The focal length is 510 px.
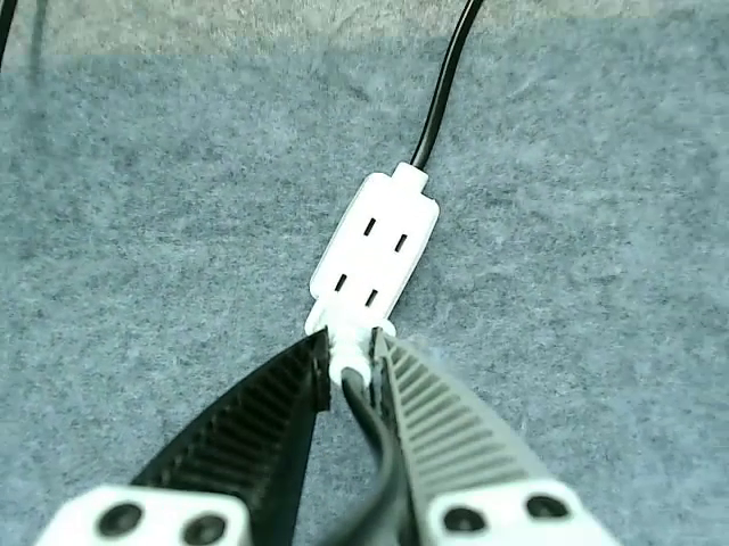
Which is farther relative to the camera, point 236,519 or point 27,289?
point 27,289

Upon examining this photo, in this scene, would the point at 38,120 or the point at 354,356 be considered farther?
the point at 38,120

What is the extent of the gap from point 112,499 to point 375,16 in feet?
0.519

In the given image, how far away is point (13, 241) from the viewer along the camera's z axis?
18.8 centimetres

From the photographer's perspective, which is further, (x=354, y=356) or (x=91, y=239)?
(x=91, y=239)

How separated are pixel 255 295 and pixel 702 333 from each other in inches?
6.93

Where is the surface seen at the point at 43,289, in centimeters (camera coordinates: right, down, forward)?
(-12.0, 0.7, 19.3)

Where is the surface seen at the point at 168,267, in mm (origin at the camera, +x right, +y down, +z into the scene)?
(-74, -2, 192)

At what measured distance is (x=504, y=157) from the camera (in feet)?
0.606

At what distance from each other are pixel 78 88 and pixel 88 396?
11.6 centimetres

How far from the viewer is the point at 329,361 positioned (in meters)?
0.134

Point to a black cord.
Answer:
[444, 92]

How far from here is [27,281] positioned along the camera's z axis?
7.56 inches

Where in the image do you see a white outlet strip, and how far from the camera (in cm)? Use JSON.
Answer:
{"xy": [376, 243], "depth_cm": 16.8}

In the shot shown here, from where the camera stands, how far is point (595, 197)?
0.190m

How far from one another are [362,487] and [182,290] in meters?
0.109

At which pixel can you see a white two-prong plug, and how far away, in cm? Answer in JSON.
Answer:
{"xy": [347, 356], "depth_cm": 13.5}

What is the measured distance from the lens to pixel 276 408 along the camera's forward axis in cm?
10.6

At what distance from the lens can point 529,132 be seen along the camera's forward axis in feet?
0.600

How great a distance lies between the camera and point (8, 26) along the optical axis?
17.0 centimetres
